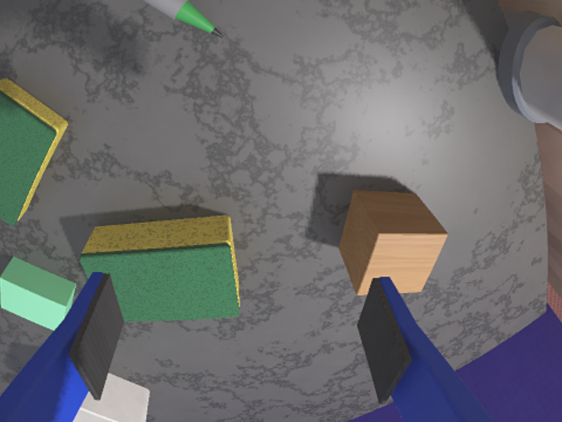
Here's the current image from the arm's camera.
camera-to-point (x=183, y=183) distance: 24.4 centimetres
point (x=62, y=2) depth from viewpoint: 16.1 centimetres
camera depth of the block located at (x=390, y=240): 22.2 centimetres
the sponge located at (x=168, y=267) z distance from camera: 23.3 centimetres
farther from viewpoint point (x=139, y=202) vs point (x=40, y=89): Point (x=139, y=202)
